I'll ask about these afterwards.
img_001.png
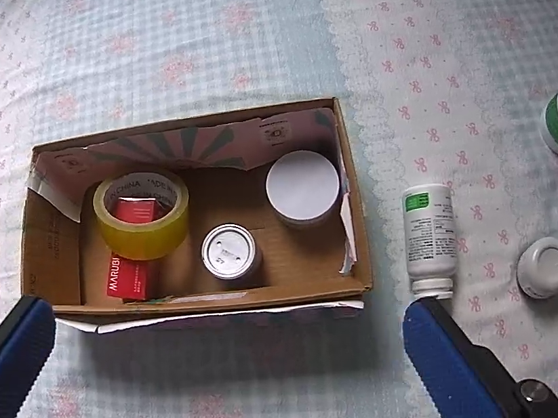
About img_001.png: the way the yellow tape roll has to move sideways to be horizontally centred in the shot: right.
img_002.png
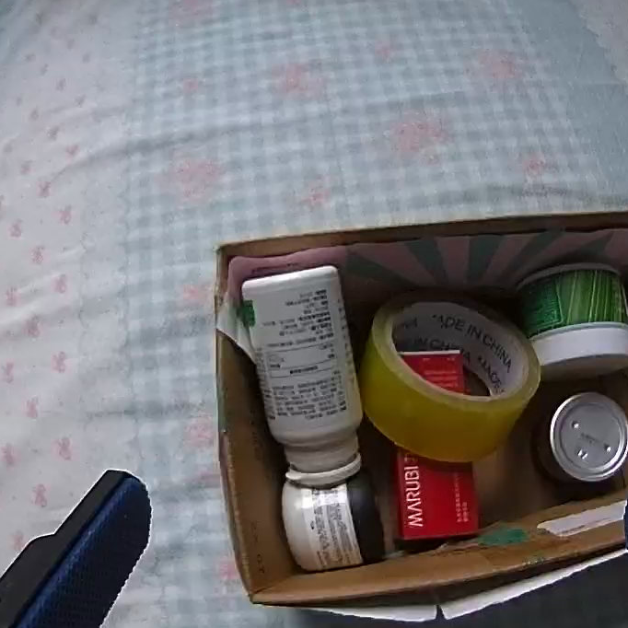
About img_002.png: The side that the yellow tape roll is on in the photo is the right.
